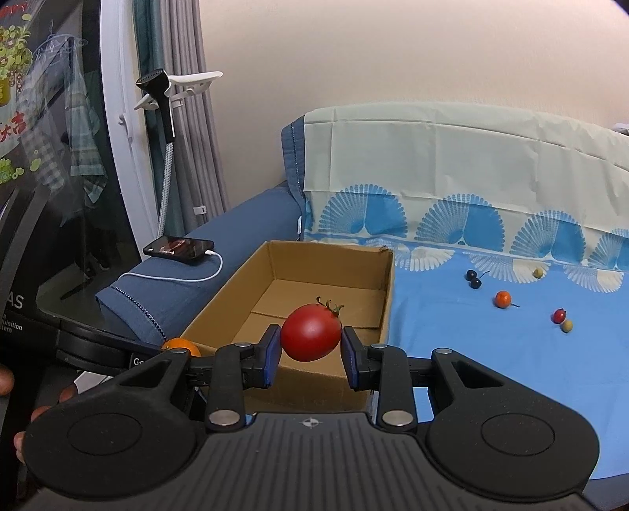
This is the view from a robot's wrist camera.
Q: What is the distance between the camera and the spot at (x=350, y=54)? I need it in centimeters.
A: 81.4 centimeters.
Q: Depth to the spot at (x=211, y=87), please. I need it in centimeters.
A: It's roughly 106.3 centimeters from the lens.
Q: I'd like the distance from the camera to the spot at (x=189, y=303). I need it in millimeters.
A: It's roughly 498 millimeters from the lens.
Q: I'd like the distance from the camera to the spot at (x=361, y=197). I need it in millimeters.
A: 851 millimeters or so.
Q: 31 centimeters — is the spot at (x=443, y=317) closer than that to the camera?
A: No.
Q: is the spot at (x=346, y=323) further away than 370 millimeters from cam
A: Yes.
